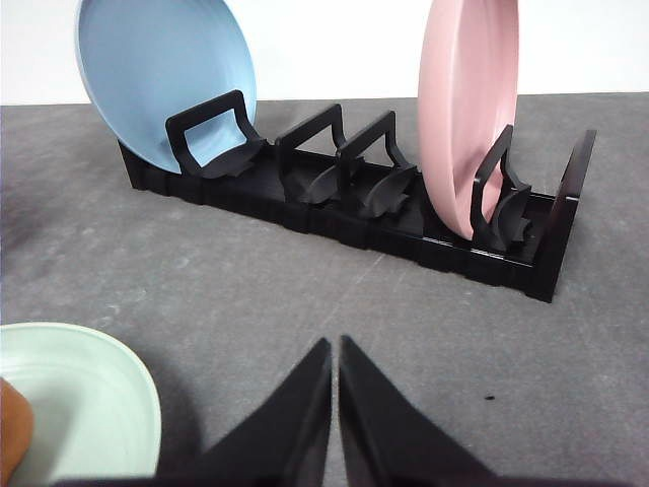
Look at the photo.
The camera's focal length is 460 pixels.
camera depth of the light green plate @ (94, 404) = 9.7 inches
